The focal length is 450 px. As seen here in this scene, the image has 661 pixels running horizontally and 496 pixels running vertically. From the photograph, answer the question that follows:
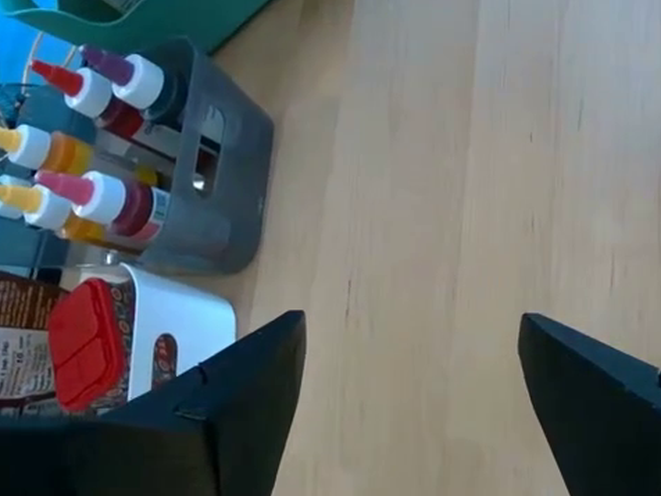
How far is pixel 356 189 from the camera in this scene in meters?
0.29

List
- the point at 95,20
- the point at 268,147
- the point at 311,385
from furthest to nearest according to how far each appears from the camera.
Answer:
the point at 95,20 > the point at 268,147 > the point at 311,385

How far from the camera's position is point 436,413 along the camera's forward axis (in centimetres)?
22.8

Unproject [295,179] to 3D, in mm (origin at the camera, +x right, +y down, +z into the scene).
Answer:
(-24, -47, 316)

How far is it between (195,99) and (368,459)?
0.23m

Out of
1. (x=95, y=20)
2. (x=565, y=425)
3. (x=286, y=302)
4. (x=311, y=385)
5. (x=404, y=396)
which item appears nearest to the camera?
(x=565, y=425)

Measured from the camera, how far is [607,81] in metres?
0.22

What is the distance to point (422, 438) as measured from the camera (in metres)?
0.23

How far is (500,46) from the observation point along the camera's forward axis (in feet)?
0.84

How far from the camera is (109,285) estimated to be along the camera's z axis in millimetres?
267

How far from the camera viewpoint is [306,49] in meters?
0.34

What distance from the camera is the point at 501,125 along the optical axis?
0.24 meters

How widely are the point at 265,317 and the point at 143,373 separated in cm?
8.4

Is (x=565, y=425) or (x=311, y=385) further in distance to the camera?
(x=311, y=385)

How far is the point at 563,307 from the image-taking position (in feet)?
0.68

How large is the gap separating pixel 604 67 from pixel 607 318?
13.0cm

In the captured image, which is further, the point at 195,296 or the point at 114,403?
the point at 195,296

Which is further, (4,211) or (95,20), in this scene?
(95,20)

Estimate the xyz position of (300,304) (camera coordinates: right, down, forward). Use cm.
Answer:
(-1.8, 3.6, 28.9)

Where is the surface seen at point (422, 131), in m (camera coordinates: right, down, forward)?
(0.057, -0.071, 0.270)

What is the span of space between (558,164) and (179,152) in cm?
20.4

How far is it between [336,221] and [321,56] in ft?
0.43

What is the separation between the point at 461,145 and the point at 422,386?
0.451 ft
